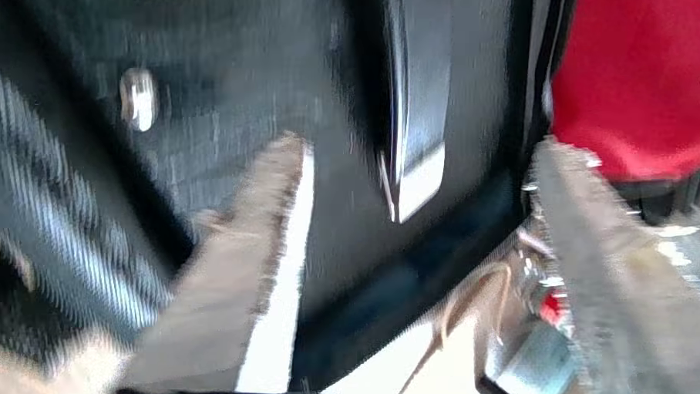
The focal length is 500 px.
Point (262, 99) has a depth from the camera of 0.135 m.
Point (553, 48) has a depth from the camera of 0.206 m.
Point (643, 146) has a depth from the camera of 0.239 m.
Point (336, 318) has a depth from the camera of 0.226 m.
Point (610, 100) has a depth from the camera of 0.234 m.
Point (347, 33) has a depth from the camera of 0.143 m.
